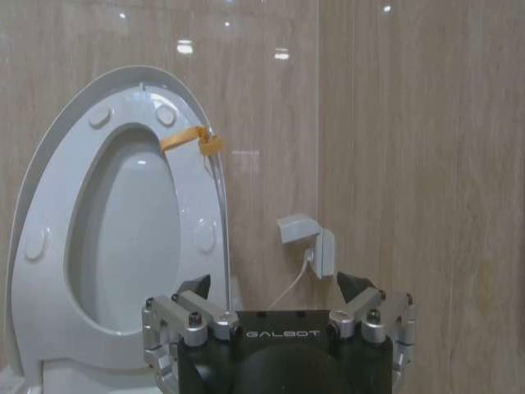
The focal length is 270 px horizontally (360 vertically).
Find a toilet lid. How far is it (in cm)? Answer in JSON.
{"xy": [119, 222], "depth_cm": 53.7}
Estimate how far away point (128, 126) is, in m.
0.529
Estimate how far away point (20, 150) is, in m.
0.723
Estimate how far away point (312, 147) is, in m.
0.865
